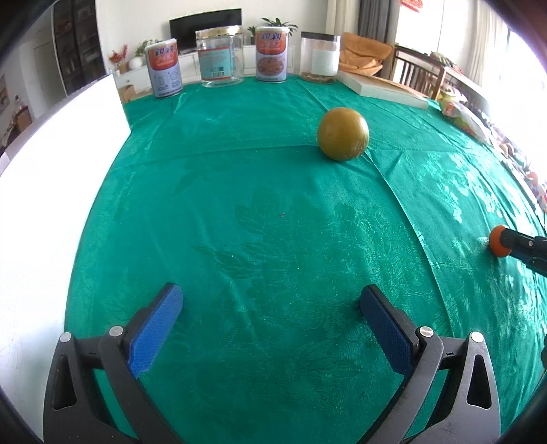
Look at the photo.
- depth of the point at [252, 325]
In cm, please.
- Around 10.4 centimetres
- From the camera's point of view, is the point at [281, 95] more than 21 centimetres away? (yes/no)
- Yes
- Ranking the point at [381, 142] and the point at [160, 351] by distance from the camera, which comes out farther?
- The point at [381, 142]
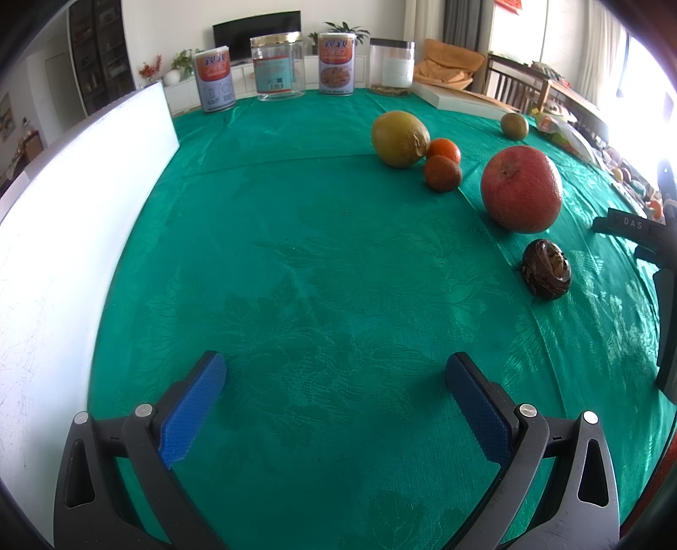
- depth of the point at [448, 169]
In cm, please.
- Around 17.5 centimetres
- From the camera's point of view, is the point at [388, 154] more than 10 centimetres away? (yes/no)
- Yes
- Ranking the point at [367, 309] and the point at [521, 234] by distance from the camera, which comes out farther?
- The point at [521, 234]
